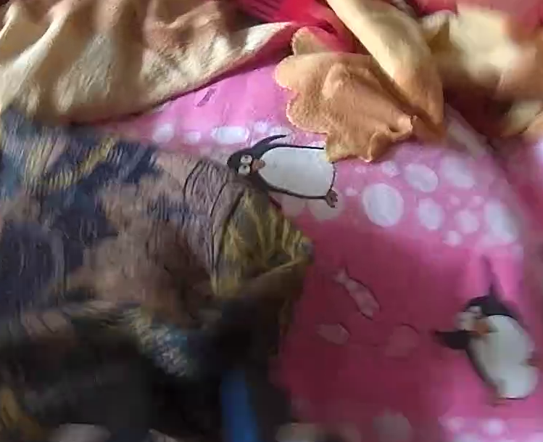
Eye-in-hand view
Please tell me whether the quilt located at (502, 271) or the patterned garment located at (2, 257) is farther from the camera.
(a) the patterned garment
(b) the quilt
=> b
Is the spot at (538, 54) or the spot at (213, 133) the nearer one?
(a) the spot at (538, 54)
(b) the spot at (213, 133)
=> b
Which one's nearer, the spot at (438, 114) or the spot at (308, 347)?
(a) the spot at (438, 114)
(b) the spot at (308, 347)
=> b
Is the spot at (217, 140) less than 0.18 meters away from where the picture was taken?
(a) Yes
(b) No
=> b
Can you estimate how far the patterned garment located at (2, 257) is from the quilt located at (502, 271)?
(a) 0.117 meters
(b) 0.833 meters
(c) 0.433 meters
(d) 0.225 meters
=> d
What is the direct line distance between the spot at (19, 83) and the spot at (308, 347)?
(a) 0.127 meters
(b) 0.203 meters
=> b
